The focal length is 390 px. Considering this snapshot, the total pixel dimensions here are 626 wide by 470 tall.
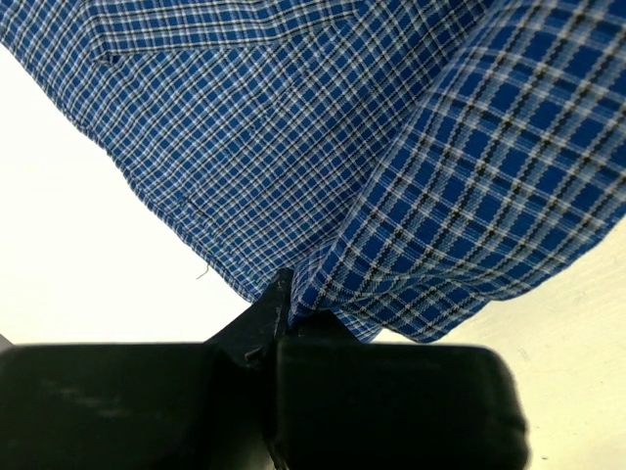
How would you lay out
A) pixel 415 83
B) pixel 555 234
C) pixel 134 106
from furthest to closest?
pixel 134 106
pixel 415 83
pixel 555 234

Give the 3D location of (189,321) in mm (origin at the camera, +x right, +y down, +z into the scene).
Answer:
(-79, 53, 243)

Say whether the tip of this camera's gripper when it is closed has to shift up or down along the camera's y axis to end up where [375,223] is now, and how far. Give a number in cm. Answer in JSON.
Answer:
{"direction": "up", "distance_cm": 2.1}

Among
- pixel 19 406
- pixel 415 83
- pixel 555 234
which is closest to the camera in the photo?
pixel 19 406

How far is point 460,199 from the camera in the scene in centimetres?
11.6

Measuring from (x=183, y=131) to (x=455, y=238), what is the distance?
13.6 centimetres

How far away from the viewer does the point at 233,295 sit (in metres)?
0.224

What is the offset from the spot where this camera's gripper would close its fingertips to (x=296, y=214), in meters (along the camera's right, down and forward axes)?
(-0.002, -0.028, 0.042)

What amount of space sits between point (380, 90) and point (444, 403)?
15.4 cm

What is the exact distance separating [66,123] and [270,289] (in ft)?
0.528

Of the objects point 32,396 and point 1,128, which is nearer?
point 32,396

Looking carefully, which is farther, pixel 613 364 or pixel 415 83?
pixel 613 364

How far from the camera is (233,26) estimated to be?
0.532 ft

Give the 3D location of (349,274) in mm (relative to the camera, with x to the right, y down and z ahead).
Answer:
(12, 11, 123)

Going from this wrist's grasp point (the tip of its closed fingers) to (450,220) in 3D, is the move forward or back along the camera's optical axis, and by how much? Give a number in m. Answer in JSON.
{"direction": "back", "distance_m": 0.031}

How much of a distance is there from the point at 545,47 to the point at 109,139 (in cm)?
19.3

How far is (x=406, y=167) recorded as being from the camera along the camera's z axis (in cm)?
12.2

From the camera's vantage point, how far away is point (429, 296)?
5.60 inches

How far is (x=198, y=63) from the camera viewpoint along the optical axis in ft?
0.567

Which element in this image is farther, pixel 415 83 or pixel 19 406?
pixel 415 83

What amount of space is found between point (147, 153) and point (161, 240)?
0.169ft

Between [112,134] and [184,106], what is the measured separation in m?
0.045

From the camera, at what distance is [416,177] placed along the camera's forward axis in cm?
12.1

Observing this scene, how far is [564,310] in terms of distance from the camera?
181mm

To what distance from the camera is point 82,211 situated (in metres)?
0.225

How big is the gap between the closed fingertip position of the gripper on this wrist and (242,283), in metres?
0.072

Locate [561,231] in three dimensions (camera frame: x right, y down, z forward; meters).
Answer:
(0.075, -0.002, 0.115)
